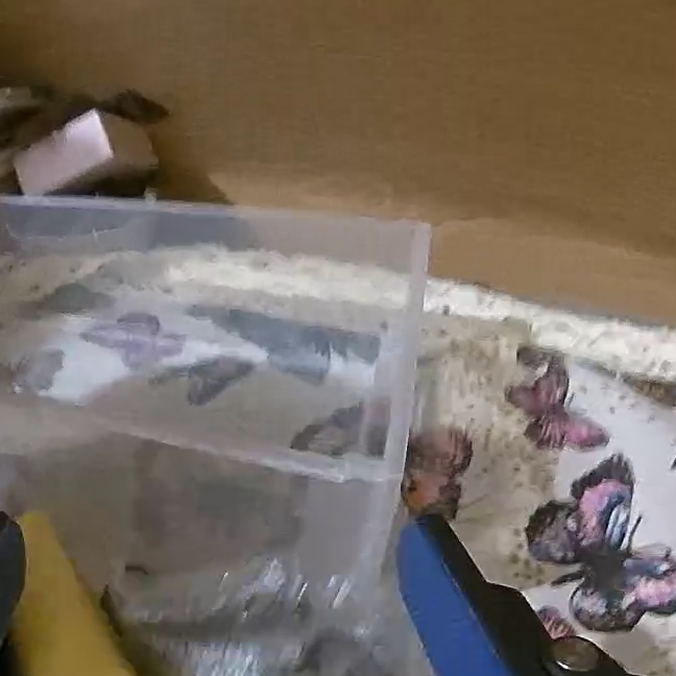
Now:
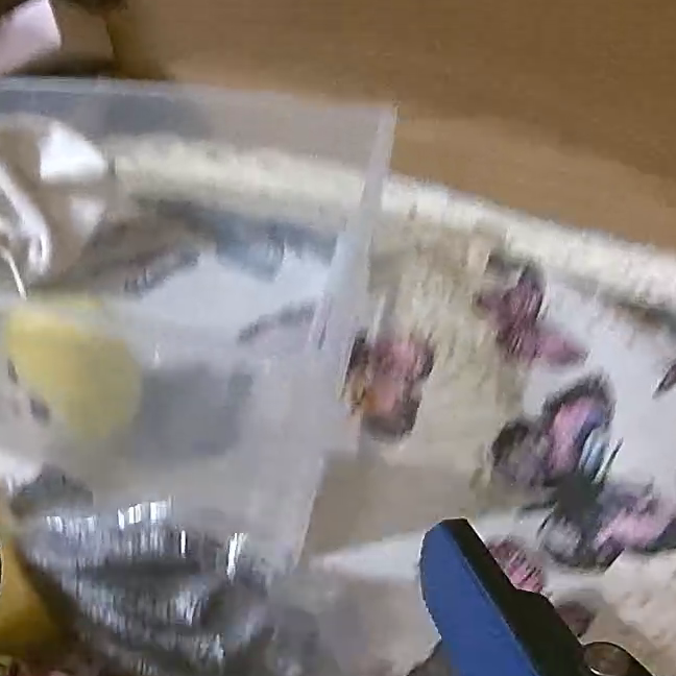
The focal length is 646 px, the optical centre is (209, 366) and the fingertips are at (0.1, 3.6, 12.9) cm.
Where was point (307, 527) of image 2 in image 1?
[369, 605]
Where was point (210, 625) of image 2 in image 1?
out of view
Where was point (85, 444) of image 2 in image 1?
[165, 544]
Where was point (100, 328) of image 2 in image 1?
[169, 436]
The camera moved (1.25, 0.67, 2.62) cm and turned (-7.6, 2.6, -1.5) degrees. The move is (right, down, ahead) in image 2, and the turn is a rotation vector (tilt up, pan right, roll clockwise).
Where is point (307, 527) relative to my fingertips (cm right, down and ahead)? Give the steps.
Match in image 1: (369, 605)
Lens distortion: too large to triangulate
Depth ≈ 17.4 cm
Right of the camera ≈ 2.7 cm
Down from the camera ≈ 4.5 cm
Offset = (right, down, depth) - fingertips = (2.7, 4.5, 17.4) - (0.1, 3.6, 12.9) = (2.6, 0.9, 4.5) cm
Would closing now pinch that exact spot? no
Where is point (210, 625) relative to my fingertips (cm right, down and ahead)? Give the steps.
Match in image 1: out of view, so can't triangulate
Depth ≈ 13.4 cm
Right of the camera ≈ 0.0 cm
Down from the camera ≈ 5.7 cm
Offset = (right, down, depth) - fingertips = (0.0, 5.7, 13.4) - (0.1, 3.6, 12.9) = (-0.1, 2.1, 0.5) cm
Would closing now pinch that exact spot? no
